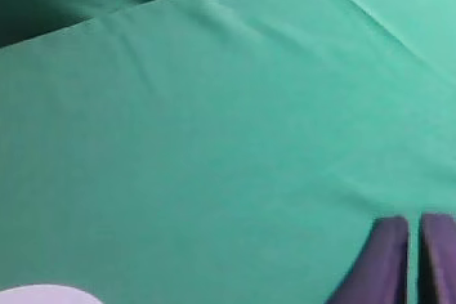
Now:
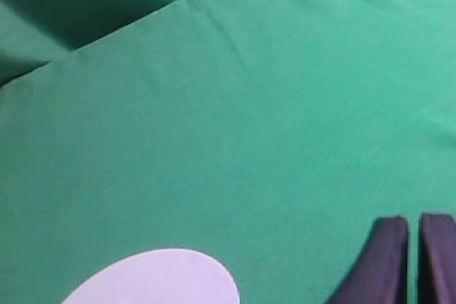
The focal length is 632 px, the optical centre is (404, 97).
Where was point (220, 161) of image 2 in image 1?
[116, 196]
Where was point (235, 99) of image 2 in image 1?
[139, 132]
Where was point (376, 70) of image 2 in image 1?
[290, 120]
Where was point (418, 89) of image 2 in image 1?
[329, 145]
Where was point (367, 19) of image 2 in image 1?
[287, 68]
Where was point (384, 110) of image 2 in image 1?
[293, 162]
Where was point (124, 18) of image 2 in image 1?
[29, 30]
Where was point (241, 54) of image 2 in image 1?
[152, 86]
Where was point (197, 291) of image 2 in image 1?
out of view
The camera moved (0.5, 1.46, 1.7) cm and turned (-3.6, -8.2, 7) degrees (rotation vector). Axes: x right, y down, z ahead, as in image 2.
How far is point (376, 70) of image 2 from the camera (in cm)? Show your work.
Same point in image 1: (290, 120)
Lens distortion: small
Corrected for the turn = (290, 120) rotated by (3.6, 8.2, -7) degrees = (383, 88)
Disparity in y = 88 - 70 = 18 px
Pixels from centre = 88 - 97 = -9 px
Depth = (focal length * move down - pixels from centre * move ahead) / disparity = (632 * 1.46 - (-9) * 1.7) / 18 = (922.72 - (-15.3)) / 18 = 938.02 / 18 = 52.1 cm
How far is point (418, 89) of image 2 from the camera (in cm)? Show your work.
Same point in image 1: (329, 145)
Lens distortion: small
Corrected for the turn = (329, 145) rotated by (3.6, 8.2, -7) degrees = (424, 108)
Disparity in y = 108 - 89 = 19 px
Pixels from centre = 108 - 97 = 11 px
Depth = (focal length * move down - pixels from centre * move ahead) / disparity = (632 * 1.46 - 11 * 1.7) / 19 = (922.72 - 18.7) / 19 = 904.02 / 19 = 47.6 cm
